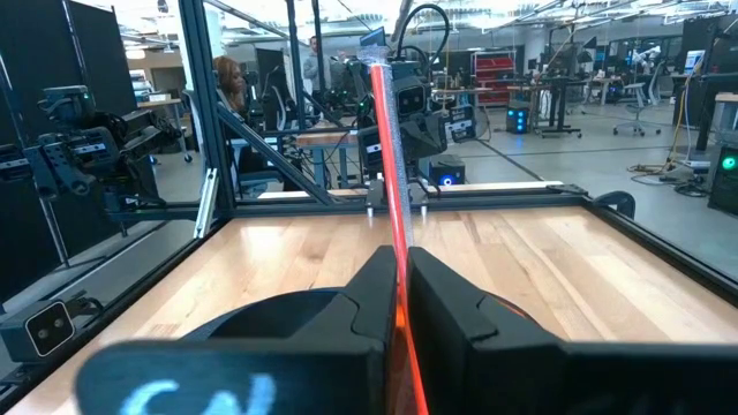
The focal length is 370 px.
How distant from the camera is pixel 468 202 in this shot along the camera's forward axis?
73.6 centimetres

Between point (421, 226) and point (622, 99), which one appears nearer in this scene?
point (421, 226)

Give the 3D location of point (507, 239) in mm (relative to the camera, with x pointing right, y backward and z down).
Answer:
(226, -599, 57)

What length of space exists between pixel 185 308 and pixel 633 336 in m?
0.496

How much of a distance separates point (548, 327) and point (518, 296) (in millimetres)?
62

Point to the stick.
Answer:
[386,150]

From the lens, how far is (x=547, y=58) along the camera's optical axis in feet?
13.393

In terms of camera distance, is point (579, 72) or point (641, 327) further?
point (579, 72)

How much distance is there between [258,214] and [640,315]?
2.050 ft

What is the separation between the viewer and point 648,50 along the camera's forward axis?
13.108 feet

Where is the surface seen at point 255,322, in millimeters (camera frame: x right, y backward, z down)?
(-114, -379, 120)

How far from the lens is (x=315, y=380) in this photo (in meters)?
0.035

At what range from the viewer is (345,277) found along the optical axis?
0.513 m

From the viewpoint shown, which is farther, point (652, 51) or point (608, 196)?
point (652, 51)

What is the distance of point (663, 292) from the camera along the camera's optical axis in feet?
1.408

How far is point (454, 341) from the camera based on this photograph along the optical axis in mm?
67

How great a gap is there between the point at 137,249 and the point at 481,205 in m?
2.211

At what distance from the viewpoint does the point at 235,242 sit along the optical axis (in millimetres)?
637
